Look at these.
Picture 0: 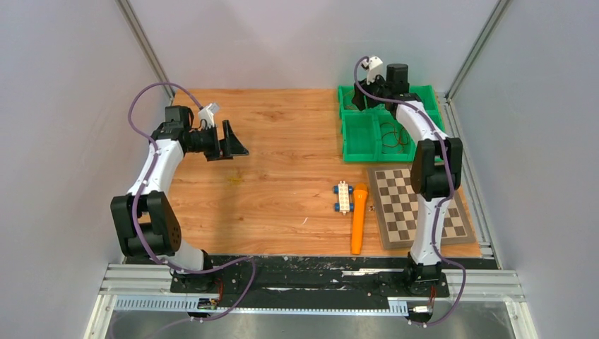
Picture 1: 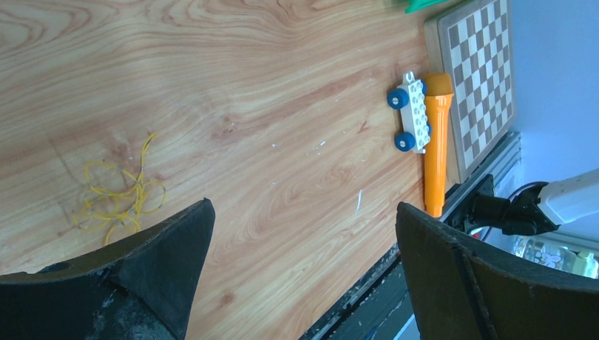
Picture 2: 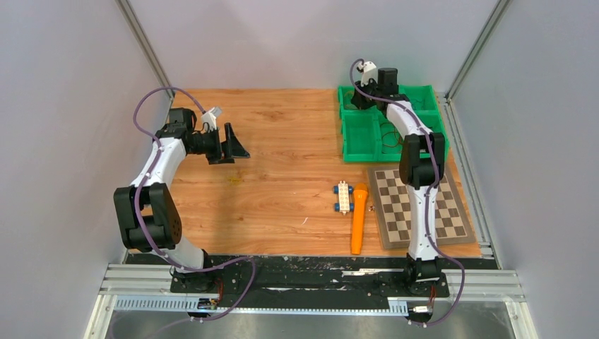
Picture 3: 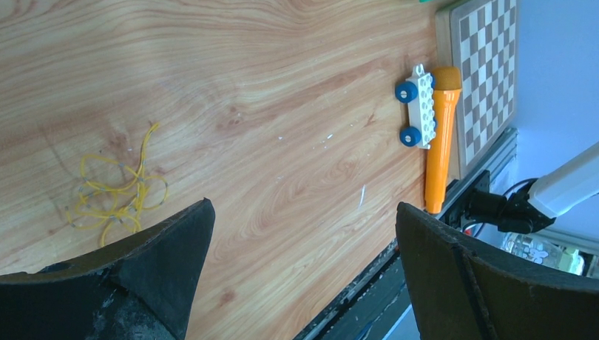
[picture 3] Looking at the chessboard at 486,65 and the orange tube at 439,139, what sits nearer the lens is the orange tube.
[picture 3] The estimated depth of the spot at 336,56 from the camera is 345 mm.
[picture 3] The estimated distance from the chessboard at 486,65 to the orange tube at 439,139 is 194 mm.
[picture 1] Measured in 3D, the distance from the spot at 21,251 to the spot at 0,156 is 64 mm.
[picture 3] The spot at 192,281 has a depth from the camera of 124 mm.
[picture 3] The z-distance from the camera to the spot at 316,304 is 399 mm.
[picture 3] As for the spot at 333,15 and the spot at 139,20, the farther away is the spot at 333,15.
